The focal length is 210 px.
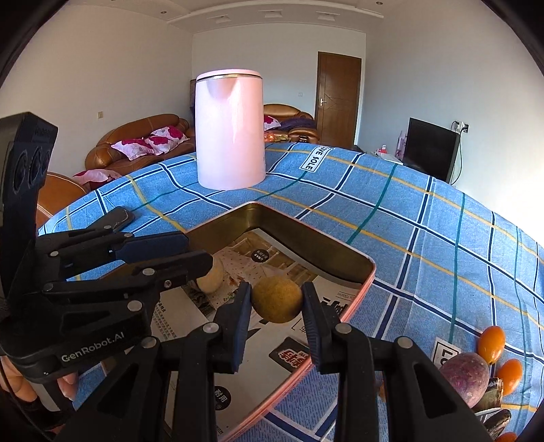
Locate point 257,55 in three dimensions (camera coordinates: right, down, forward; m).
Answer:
(-0.321, -3.457, 2.943)

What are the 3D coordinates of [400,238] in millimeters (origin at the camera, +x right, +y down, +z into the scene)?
(177, 5, 258)

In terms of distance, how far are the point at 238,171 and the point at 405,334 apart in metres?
0.34

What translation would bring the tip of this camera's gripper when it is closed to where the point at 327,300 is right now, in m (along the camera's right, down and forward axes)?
(0.046, 0.022, 0.044)

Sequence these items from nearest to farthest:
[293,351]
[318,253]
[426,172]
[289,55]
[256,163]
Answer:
[293,351] → [318,253] → [256,163] → [426,172] → [289,55]

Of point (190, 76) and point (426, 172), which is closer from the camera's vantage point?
point (426, 172)

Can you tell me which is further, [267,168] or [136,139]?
[136,139]

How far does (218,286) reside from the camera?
0.590 feet

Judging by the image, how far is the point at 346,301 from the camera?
0.550ft

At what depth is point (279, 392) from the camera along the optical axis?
80 millimetres

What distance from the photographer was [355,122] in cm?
367.0

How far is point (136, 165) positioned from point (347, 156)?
1.96 meters

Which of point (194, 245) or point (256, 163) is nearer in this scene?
point (194, 245)

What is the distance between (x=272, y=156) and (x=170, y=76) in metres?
3.94

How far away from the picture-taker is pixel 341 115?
3.63 meters

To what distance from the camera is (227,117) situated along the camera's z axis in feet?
0.97

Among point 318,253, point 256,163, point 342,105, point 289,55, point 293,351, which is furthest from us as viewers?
point 342,105

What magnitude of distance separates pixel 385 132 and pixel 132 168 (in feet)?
10.51

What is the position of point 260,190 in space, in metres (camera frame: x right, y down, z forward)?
(-0.024, -0.076, 0.359)

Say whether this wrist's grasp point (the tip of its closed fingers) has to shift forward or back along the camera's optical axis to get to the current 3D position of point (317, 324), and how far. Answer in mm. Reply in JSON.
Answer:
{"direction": "back", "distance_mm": 48}

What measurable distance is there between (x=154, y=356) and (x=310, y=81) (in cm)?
443.1

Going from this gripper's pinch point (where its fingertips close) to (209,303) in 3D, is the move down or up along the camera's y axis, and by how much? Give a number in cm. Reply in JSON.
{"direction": "down", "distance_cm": 2.4}

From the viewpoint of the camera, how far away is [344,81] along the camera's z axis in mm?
3177

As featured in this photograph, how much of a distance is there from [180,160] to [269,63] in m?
4.08

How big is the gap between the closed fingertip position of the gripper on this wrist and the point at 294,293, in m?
0.03

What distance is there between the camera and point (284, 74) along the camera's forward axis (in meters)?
3.16

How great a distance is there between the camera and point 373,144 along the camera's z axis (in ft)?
9.78
